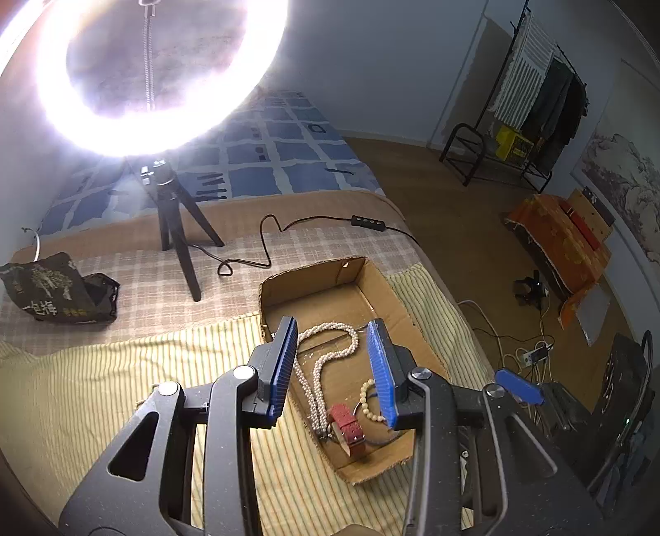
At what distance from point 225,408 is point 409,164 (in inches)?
69.16

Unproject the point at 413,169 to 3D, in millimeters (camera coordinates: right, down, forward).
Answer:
(544, -597, 1539)

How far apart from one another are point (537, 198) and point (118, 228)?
188.1 centimetres

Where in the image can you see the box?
(314, 276)

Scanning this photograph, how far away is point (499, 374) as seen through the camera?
18.7 centimetres

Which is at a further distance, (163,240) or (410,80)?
(410,80)

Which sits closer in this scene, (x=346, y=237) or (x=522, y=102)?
(x=346, y=237)

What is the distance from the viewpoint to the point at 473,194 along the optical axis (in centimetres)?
152.4

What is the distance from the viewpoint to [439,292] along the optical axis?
0.43m

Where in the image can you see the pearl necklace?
(317,372)

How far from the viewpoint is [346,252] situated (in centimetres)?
45.5

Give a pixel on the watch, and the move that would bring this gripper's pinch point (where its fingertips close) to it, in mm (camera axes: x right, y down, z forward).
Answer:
(347, 425), offset (17, 131, 86)

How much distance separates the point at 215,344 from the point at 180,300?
3.72 inches

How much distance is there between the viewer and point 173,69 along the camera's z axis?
149mm

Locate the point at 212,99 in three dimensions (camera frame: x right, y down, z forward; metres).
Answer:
(-0.113, -0.153, 0.189)

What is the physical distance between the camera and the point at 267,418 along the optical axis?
0.07 meters

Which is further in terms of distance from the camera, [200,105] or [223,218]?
[223,218]

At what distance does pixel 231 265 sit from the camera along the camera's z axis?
15.32 inches

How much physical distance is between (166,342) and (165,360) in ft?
0.08

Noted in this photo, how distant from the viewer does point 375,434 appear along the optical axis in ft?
0.85
